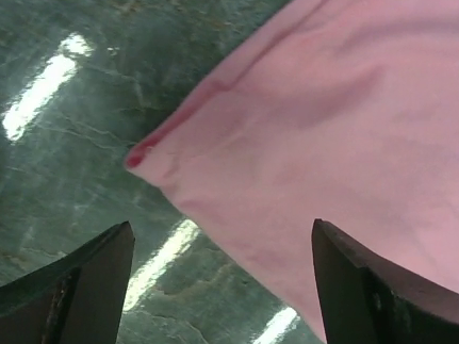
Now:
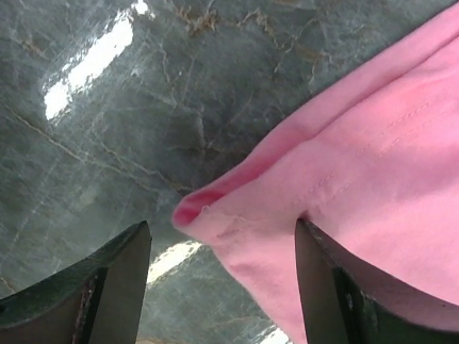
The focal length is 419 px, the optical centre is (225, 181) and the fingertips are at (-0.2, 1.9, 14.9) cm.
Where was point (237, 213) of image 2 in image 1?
[176, 156]
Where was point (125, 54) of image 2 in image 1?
[71, 38]
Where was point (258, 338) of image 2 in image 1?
[212, 268]
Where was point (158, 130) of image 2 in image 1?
[105, 97]
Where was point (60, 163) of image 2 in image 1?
[26, 132]
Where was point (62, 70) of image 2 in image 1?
[21, 55]
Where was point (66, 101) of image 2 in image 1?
[26, 80]
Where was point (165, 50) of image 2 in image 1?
[103, 32]
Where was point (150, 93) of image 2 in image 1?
[95, 67]
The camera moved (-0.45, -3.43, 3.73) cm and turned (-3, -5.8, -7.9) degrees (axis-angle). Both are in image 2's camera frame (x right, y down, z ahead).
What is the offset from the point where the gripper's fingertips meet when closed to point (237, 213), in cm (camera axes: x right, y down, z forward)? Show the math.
Match in image 1: (176, 156)
Lens distortion: small
Without the rotation = (176, 156) rotated by (3, 5.8, 7.9) degrees = (224, 131)
Shift in y = 131 - 213 = -82 px
Pixels from centre = 131 - 181 = -50 px
Depth = (focal length · move down - pixels from centre · move ahead) / shift = (419 · (-3.43) - (-50) · 3.73) / (-82) = (-1437.17 - (-186.5)) / (-82) = -1250.67 / (-82) = 15.3 cm
Right of the camera = (x - centre x) · depth / focal length = (237 - 225) · 15.3 / 419 = 0.4 cm
Down from the camera = (y - centre y) · depth / focal length = (213 - 181) · 15.3 / 419 = 1.2 cm
From the fingertips = (right, down, depth) - fingertips = (0.4, 1.2, 15.3) - (-0.2, 1.9, 14.9) = (0.6, -0.7, 0.4) cm
Between the fingers? maybe
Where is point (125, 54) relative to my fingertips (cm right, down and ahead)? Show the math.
Match in image 1: (71, 38)
Lens distortion: small
Without the rotation = (71, 38) rotated by (3, 5.8, 7.9) degrees = (137, 1)
Shift in y = 1 - 54 = -53 px
Pixels from centre = 1 - 181 = -180 px
Depth = (focal length · move down - pixels from centre · move ahead) / shift = (419 · (-3.43) - (-180) · 3.73) / (-53) = (-1437.17 - (-671.4)) / (-53) = -765.77 / (-53) = 14.4 cm
Right of the camera = (x - centre x) · depth / focal length = (125 - 225) · 14.4 / 419 = -3.4 cm
Down from the camera = (y - centre y) · depth / focal length = (54 - 181) · 14.4 / 419 = -4.4 cm
From the fingertips = (right, down, depth) - fingertips = (-3.4, -4.4, 14.4) - (-0.2, 1.9, 14.9) = (-3.2, -6.3, -0.5) cm
Between the fingers? no
